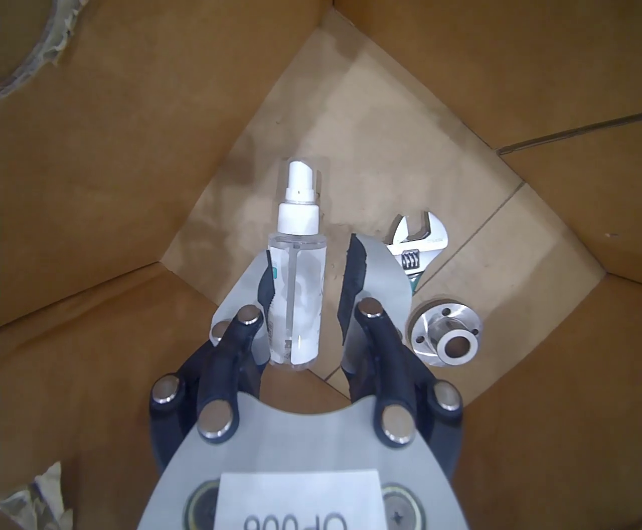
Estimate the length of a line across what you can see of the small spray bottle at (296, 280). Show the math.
Real span ~ 13.5 cm
Endpoints: (295, 369), (298, 161)
Span in the image = sqrt((298 - 295)**2 + (369 - 161)**2) = 208 px
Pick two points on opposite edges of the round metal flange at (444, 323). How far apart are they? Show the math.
Real span ~ 4.8 cm
Endpoints: (444, 299), (444, 366)
Span in the image = 366 - 299 = 67 px
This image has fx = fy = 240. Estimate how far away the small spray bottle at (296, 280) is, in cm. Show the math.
Depth = focal length * real span / span in the image = 240 * 13.5 / 208 = 15.6 cm
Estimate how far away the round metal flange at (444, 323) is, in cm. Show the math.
Depth = focal length * real span / span in the image = 240 * 4.8 / 67 = 17.2 cm
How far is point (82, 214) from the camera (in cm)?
9.4
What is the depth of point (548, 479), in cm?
12.5
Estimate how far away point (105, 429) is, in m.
0.088
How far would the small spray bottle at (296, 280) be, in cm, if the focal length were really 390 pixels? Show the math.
Depth = focal length * real span / span in the image = 390 * 13.5 / 208 = 25.3 cm
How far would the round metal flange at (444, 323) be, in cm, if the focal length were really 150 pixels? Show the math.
Depth = focal length * real span / span in the image = 150 * 4.8 / 67 = 10.7 cm
